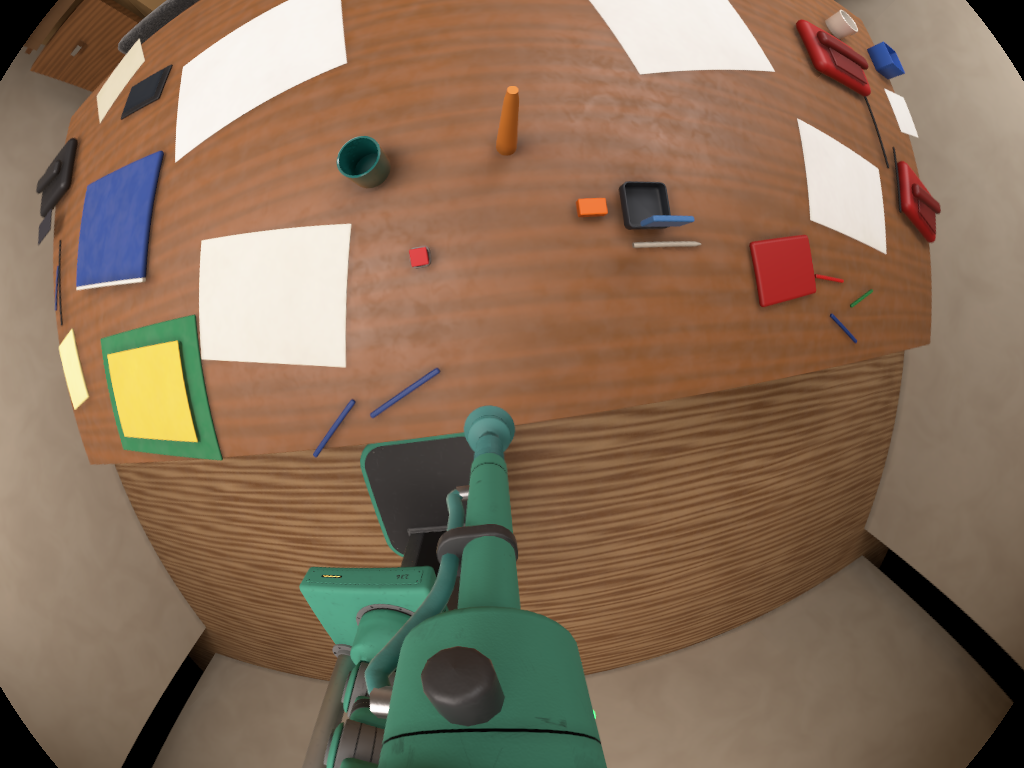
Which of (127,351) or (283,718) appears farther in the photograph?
(283,718)

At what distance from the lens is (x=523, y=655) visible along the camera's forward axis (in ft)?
0.18

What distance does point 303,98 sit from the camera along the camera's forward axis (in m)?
0.47

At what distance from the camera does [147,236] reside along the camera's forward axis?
0.48m

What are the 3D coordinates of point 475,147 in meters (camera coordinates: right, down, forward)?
(-0.063, -0.410, 0.526)

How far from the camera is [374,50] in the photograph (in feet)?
1.48

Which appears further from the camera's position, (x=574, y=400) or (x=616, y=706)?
(x=616, y=706)

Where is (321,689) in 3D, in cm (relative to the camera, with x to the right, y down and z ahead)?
(-151.6, 243.0, 182.2)

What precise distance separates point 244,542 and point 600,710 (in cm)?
250.4

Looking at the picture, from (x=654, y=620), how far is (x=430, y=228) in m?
2.44

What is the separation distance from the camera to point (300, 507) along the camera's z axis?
1.50 metres

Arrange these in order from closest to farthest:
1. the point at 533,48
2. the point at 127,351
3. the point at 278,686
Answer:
the point at 533,48 → the point at 127,351 → the point at 278,686

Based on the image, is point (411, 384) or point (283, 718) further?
point (283, 718)

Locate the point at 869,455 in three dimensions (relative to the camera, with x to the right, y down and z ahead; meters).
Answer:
(2.686, 0.537, 1.694)

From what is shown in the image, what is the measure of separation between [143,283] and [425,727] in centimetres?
105.6

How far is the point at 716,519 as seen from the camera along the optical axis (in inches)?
65.22

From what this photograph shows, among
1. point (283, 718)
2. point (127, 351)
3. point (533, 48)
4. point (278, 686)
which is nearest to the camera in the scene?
point (533, 48)

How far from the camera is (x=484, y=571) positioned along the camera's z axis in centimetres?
9.3

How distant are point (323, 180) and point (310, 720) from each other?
3.26 metres

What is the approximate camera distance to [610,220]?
57.0 cm

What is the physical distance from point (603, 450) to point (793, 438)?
3.925 ft

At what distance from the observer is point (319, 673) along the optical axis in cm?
189.1

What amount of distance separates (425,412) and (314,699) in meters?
2.98
